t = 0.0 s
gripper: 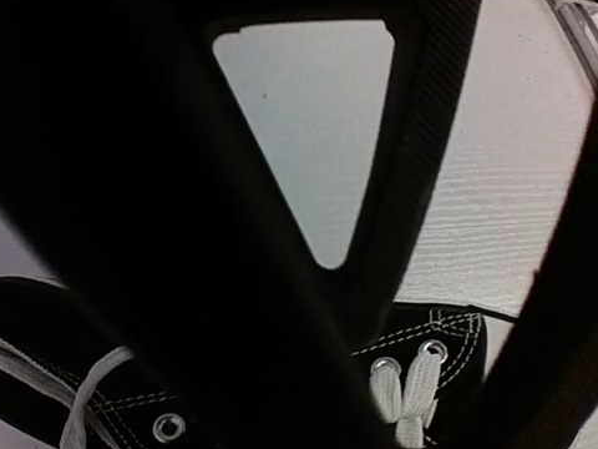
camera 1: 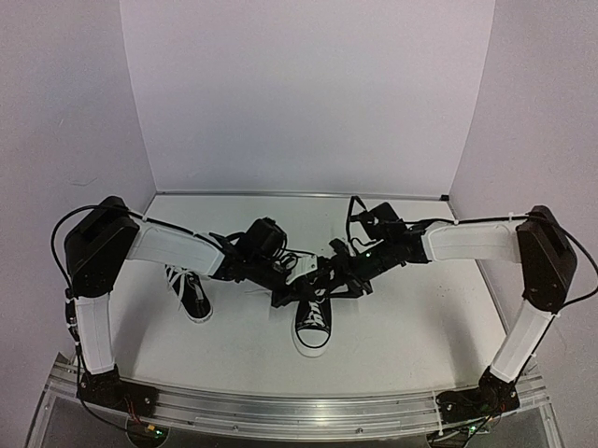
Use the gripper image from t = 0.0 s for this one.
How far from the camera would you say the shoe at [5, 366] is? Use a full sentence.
The shoe at [5, 366] appears at a camera distance of 4.4 inches.
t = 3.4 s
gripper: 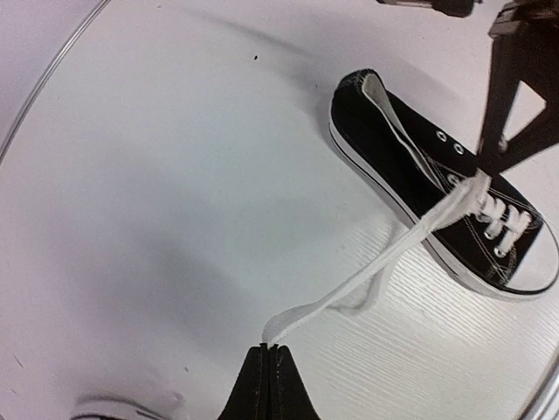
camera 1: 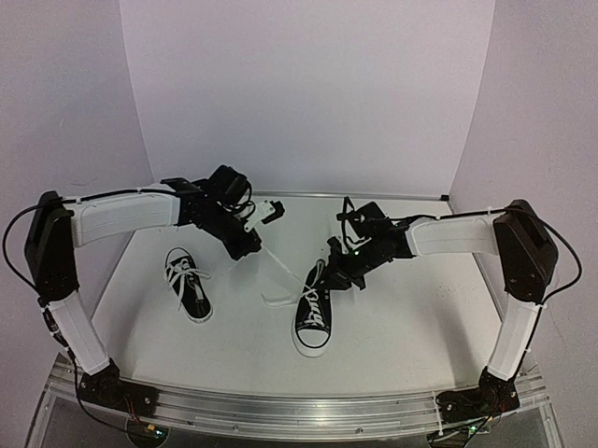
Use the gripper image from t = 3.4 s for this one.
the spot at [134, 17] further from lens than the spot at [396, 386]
Yep
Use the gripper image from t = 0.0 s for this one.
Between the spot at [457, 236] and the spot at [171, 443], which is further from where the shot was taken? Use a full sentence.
Comparing the spot at [457, 236] and the spot at [171, 443], the more distant object is the spot at [457, 236].
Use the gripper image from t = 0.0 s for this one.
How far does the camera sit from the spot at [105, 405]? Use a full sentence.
The spot at [105, 405] is at a depth of 4.4 inches.
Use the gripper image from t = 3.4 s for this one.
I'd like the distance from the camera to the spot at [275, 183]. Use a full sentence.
From the lens, the spot at [275, 183] is about 9.6 inches away.
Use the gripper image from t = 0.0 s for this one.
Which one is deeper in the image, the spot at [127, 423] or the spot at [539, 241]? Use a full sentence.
Checking the spot at [539, 241] against the spot at [127, 423], the farther from the camera turns out to be the spot at [539, 241].
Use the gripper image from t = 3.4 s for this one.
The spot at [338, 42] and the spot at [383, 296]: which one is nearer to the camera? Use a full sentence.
In the depth comparison of the spot at [338, 42] and the spot at [383, 296], the closer one is the spot at [383, 296].
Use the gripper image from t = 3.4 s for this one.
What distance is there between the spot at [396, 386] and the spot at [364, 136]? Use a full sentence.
The actual distance between the spot at [396, 386] and the spot at [364, 136] is close to 8.2 inches.
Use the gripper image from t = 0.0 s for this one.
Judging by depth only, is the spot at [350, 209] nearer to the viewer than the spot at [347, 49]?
Yep
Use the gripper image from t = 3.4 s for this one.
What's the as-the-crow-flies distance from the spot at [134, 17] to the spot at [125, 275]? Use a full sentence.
In the real scene, the spot at [134, 17] and the spot at [125, 275] are separated by 11.9 inches, point to point.
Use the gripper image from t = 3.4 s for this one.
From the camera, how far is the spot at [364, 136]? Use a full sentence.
The image puts the spot at [364, 136] at a depth of 8.2 inches.
